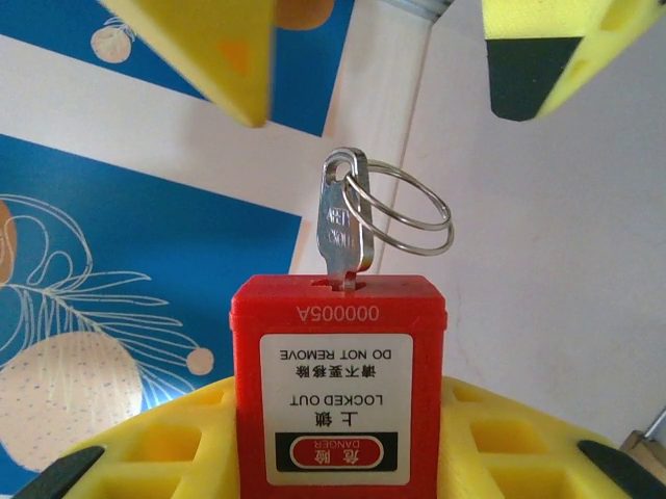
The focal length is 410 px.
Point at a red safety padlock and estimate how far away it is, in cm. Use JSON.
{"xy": [338, 386], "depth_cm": 7.2}
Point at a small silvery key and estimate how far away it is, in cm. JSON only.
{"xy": [340, 222], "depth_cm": 7.9}
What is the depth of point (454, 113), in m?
0.492
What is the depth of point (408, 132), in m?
0.632
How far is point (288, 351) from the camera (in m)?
0.072
